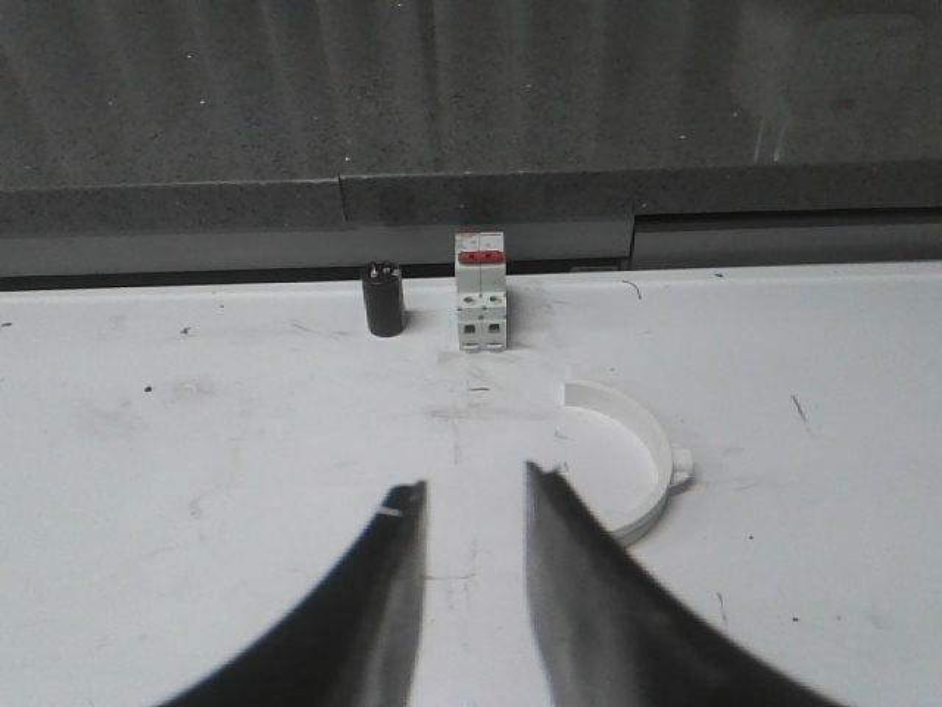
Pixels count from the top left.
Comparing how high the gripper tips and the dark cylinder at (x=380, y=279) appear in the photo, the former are lower.
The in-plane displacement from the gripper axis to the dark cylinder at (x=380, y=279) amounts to 7 centimeters to the left and 7 centimeters down.
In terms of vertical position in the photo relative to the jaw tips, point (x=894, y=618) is further down.
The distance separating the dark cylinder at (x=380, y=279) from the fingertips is 41 centimeters.
